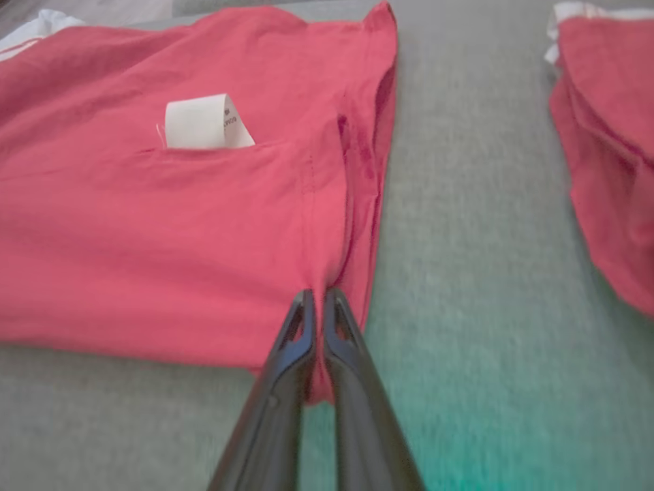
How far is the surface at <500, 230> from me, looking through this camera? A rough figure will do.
Around 12 centimetres.
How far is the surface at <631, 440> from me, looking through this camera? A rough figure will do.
Around 9 centimetres.
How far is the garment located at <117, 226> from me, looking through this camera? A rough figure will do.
Around 13 centimetres.
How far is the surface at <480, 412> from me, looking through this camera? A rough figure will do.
Around 9 centimetres.
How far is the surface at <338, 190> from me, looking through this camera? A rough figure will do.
Around 13 centimetres.
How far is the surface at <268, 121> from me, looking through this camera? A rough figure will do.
Around 17 centimetres.
